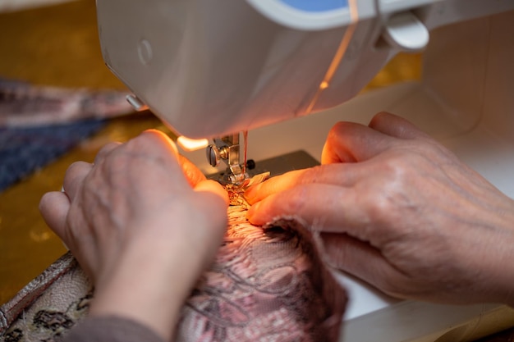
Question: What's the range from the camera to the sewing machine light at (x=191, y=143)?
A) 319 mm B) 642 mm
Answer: B)

